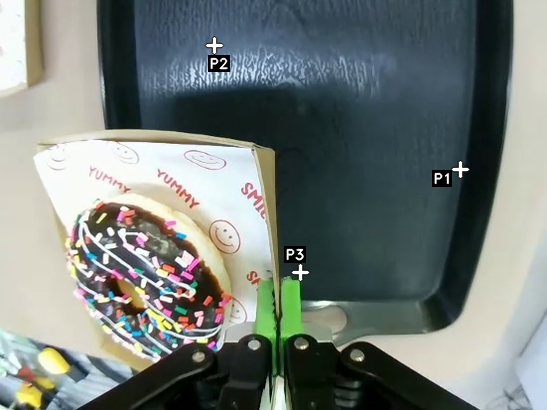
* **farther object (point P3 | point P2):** point P3
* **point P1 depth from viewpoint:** 25.3 cm
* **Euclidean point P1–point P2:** 20.5 cm
